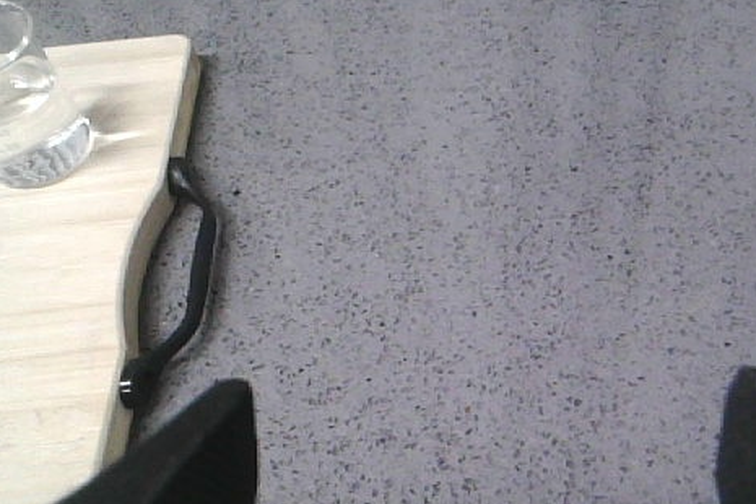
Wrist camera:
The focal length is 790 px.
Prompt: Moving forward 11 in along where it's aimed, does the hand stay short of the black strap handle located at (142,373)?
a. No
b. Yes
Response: a. No

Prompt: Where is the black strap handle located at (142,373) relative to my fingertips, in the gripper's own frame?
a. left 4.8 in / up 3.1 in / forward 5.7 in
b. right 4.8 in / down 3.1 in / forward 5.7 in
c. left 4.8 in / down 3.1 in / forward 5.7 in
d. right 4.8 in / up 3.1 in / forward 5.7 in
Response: c. left 4.8 in / down 3.1 in / forward 5.7 in

